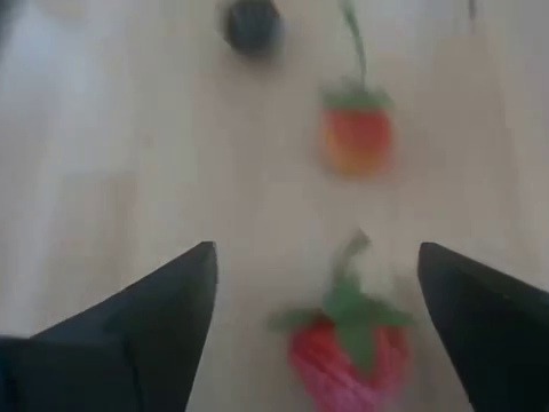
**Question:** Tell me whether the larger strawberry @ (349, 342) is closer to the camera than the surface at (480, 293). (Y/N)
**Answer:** N.

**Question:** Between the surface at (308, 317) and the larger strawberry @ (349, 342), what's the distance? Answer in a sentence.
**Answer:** distance from the surface at (308, 317) to the larger strawberry @ (349, 342) is roughly 0.018 m

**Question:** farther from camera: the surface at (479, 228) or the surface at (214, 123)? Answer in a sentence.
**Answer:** Comparing the surface at (479, 228) with the surface at (214, 123), the object at greater depth is the surface at (214, 123).

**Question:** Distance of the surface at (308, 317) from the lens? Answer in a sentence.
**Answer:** The surface at (308, 317) lies at roughly 0.116 m from the camera.

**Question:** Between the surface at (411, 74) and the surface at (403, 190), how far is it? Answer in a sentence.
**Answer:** The distance separating the surface at (403, 190) and the surface at (411, 74) is roughly 0.052 m.

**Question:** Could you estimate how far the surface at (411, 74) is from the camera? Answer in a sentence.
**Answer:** Seen from the camera, the surface at (411, 74) lies at a depth of 0.149 m.

